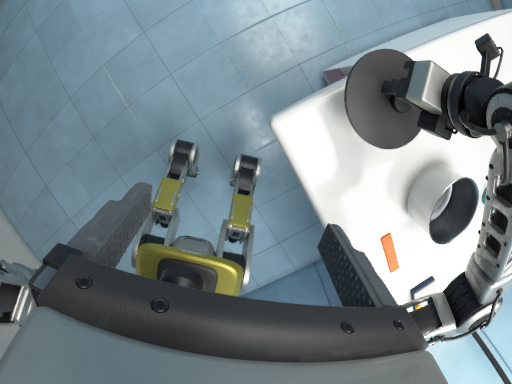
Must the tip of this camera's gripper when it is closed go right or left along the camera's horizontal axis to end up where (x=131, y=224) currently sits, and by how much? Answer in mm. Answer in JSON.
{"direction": "left", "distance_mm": 51}

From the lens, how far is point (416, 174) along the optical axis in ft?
1.577

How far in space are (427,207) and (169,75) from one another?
1259mm

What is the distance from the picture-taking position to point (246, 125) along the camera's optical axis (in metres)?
1.291

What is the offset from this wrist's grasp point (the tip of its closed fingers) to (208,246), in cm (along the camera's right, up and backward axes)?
(-12.0, -13.3, -51.3)

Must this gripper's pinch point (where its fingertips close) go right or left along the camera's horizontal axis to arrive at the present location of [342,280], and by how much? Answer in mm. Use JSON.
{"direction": "right", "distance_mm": 55}

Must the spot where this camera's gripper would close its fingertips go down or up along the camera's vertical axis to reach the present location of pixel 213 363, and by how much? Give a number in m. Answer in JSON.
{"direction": "down", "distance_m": 0.018}

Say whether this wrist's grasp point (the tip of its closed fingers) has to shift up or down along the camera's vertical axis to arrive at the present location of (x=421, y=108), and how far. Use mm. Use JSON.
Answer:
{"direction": "up", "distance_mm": 112}

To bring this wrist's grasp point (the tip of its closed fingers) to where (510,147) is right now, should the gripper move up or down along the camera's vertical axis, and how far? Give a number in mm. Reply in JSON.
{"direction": "up", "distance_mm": 52}

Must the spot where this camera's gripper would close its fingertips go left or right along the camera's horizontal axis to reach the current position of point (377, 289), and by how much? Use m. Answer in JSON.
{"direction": "right", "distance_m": 0.065}

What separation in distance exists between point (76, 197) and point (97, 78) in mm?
794

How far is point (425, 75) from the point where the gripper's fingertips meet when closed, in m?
0.223

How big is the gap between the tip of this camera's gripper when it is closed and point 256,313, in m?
0.094

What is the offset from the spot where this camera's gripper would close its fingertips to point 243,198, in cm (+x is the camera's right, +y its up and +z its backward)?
(-3.0, -0.4, -65.3)

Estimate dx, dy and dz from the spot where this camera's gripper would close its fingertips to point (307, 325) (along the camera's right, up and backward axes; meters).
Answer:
(0.023, -0.019, 0.093)

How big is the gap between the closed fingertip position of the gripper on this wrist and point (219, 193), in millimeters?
1298

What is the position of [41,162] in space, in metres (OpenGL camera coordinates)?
(-1.473, 0.203, -1.265)

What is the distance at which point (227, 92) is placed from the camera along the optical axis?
121.6 centimetres

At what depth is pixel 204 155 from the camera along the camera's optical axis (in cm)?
134.1

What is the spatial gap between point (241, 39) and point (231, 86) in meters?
0.258
